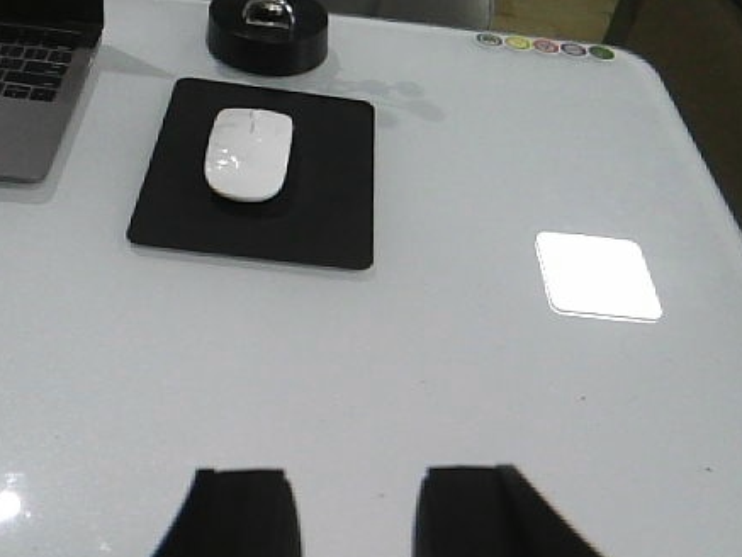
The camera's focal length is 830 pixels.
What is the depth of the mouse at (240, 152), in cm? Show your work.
Physical size ≈ 5.9 cm
Opposite edges: (206, 147), (288, 161)
Size in the image = √((288 - 206)² + (161 - 147)²) = 83 px
Distance from the camera = focal length · physical size / size in the image = 830 · 5.9 / 83 = 59.0 cm
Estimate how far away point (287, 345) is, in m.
0.501
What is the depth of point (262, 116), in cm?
62.7
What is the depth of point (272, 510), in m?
0.097
